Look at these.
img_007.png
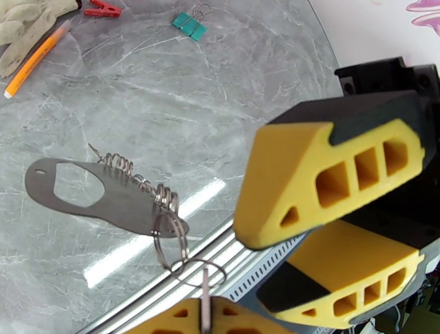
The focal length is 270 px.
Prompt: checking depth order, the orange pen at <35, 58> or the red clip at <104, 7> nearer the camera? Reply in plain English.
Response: The orange pen is nearer the lens.

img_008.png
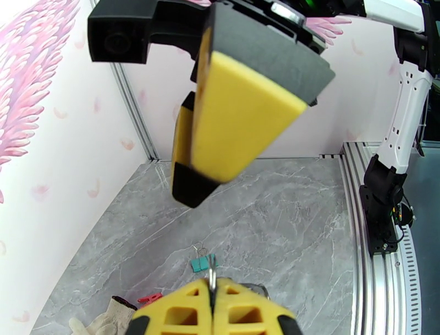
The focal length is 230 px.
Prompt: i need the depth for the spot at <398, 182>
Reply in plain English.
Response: 31.1 centimetres from the camera.

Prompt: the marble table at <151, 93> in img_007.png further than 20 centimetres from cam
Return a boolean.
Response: True

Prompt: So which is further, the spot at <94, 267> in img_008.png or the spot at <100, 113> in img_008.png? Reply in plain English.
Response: The spot at <100, 113> in img_008.png is the more distant one.

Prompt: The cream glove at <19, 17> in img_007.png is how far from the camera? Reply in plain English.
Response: The camera is 21.5 centimetres from the cream glove at <19, 17> in img_007.png.

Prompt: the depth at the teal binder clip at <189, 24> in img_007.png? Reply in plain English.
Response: Roughly 36.9 centimetres.

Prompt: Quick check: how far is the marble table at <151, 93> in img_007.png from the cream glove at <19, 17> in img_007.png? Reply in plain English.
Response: Somewhere around 23.5 centimetres.

